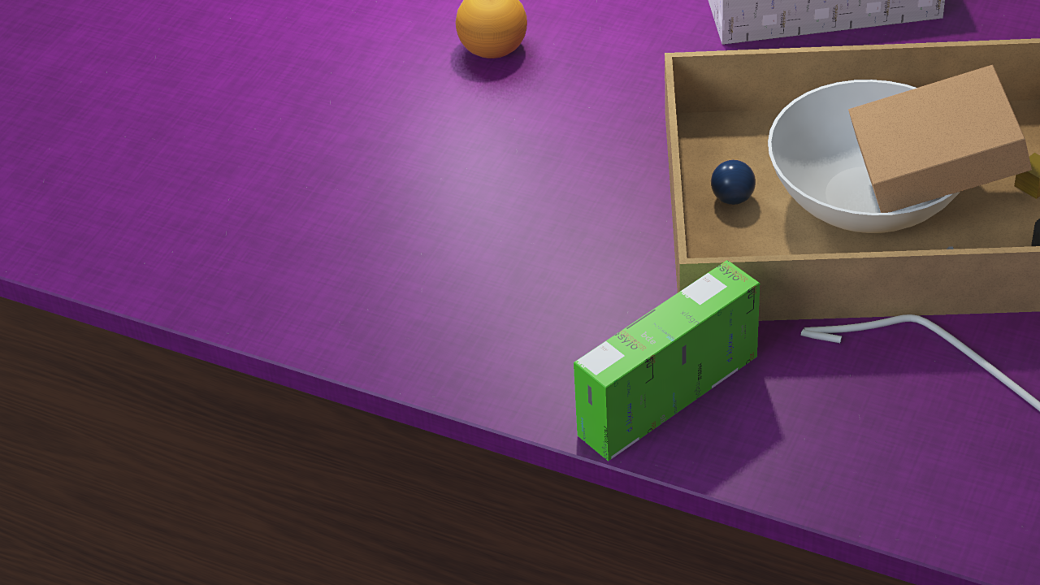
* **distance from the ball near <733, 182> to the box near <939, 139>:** 0.20 metres
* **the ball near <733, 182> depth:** 1.95 metres
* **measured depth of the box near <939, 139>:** 1.87 metres
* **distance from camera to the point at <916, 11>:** 2.16 metres
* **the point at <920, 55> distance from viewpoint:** 2.02 metres
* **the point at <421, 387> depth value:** 1.83 metres
